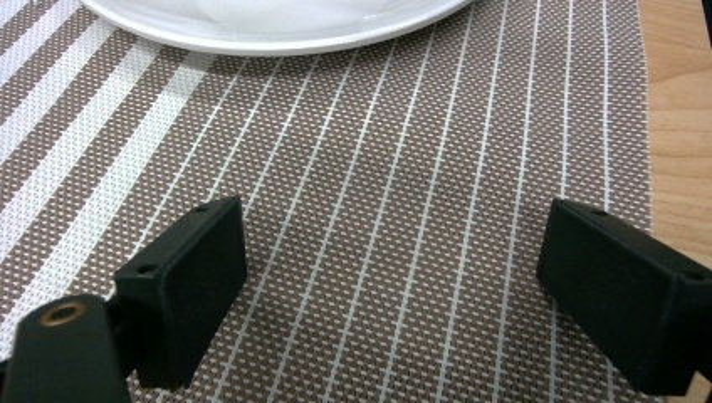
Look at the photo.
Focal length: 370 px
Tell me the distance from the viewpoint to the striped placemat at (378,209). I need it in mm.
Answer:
105 mm
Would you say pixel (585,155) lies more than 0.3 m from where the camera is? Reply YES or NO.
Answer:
NO
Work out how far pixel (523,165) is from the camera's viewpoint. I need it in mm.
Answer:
111 mm
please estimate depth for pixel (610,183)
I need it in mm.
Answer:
108 mm
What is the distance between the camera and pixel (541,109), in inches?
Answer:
5 in
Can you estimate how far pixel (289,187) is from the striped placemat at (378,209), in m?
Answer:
0.03 m
